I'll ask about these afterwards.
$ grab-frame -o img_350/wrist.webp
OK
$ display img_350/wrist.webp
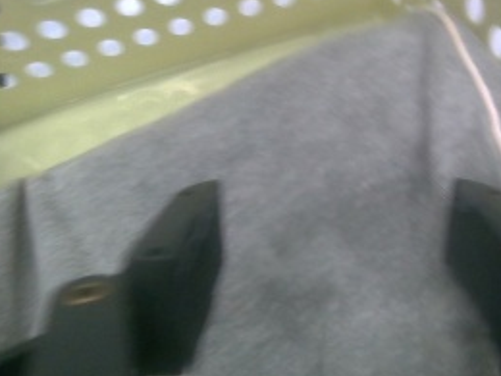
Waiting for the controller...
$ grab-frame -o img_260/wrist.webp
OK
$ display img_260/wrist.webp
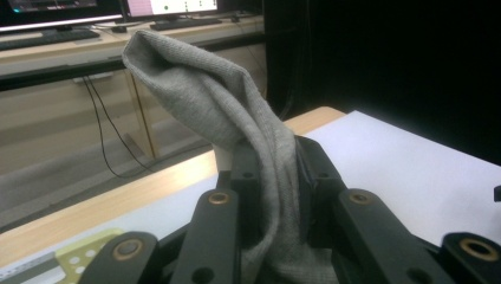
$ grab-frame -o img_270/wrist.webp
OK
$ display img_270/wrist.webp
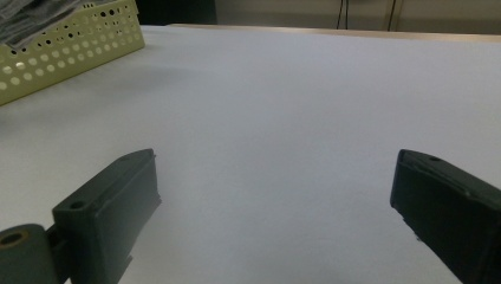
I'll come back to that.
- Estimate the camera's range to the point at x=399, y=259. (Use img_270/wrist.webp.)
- 125 millimetres.
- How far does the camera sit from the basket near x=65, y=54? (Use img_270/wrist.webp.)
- 364 millimetres.
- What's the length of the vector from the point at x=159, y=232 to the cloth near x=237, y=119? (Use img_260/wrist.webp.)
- 337 millimetres.
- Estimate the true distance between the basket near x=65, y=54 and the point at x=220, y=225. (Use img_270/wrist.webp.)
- 370 millimetres.
